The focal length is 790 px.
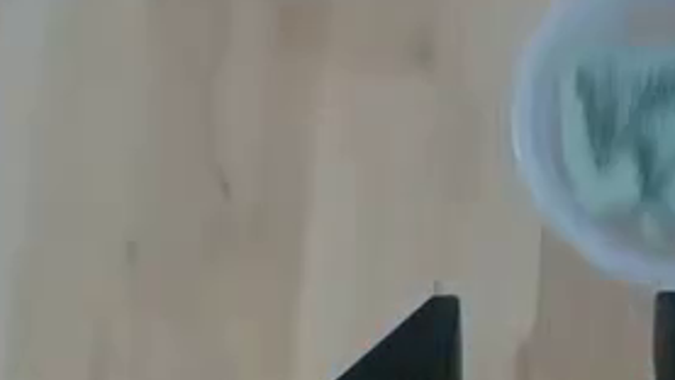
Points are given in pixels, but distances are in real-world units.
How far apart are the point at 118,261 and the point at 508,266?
165 millimetres

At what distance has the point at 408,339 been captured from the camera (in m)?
0.09

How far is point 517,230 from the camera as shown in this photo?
271 millimetres

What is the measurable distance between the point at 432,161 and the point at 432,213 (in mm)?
19

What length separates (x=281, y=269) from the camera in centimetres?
31.1

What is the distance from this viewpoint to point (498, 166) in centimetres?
27.7

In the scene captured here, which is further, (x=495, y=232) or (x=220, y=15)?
(x=220, y=15)

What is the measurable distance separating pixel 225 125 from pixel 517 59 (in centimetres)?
12.2

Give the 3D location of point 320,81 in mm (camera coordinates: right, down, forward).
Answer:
(-5, -42, 312)

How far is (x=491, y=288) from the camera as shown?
0.897 feet

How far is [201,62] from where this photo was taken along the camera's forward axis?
1.107ft

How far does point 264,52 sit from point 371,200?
0.253 feet

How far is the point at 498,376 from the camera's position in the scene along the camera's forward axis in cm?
26.9

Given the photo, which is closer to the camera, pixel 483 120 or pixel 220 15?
pixel 483 120

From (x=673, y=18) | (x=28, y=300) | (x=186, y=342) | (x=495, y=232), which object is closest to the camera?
(x=673, y=18)

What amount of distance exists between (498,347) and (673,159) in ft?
0.29

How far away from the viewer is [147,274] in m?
0.34

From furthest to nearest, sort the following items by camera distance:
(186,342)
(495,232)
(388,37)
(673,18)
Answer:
(186,342), (388,37), (495,232), (673,18)

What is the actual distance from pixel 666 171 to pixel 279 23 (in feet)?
0.54

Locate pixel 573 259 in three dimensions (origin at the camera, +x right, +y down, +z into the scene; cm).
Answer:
(8.1, 2.4, 26.1)

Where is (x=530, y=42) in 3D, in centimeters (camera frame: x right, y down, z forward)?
(6.9, -5.3, 27.5)

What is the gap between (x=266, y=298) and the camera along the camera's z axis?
12.31 inches
